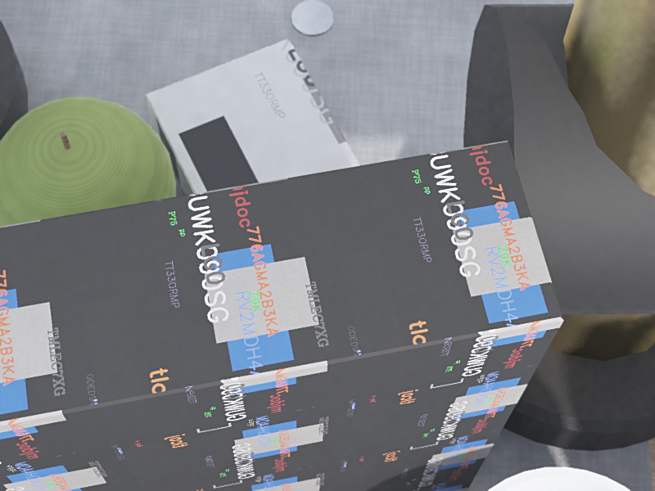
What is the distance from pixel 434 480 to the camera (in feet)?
1.473

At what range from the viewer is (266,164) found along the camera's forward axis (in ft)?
1.703

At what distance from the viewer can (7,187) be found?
1.556ft

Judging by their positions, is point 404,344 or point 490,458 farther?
point 490,458

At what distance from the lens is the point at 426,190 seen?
0.318 m

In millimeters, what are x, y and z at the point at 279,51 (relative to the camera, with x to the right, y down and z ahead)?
(-22, -90, 544)

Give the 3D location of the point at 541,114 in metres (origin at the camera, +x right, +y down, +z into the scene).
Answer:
(0.065, -0.040, 0.355)

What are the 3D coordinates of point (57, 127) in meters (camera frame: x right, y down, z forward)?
(-0.110, -0.048, 0.477)

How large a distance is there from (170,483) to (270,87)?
8.74 inches

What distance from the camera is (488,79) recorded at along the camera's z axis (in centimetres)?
40.1

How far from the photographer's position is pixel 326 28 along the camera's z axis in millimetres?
585

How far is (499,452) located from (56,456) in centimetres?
23.2

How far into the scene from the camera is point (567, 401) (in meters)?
0.471

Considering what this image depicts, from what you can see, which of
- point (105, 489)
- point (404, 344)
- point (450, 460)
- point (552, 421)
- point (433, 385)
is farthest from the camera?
point (552, 421)

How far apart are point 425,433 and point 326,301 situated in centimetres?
9.5

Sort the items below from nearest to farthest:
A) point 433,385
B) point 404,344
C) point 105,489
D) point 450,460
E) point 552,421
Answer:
1. point 404,344
2. point 433,385
3. point 105,489
4. point 450,460
5. point 552,421

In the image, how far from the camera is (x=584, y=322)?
0.446 metres

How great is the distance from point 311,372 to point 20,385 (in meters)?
0.073

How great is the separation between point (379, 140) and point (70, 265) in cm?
27.6

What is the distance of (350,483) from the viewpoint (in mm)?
424

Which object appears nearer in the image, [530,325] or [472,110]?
[530,325]

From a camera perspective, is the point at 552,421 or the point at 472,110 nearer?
the point at 472,110

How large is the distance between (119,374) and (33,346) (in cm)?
2.3
